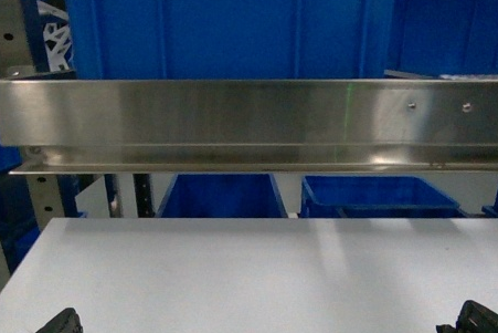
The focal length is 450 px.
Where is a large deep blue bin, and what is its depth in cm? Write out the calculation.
Position in the image: (220, 14)
Opposite edges: (70, 13), (392, 13)
Apparent size = 392 − 70 = 322 px
Real size ≈ 32.3 cm
Distance from the camera = focal length × real size / apparent size = 450 × 32.3 / 322 = 45.1 cm
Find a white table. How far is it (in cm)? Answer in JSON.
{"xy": [253, 324], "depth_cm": 41.0}
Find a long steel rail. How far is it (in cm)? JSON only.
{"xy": [286, 123], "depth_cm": 46.9}
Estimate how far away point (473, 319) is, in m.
0.10
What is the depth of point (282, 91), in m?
0.45
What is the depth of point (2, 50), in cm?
56.8
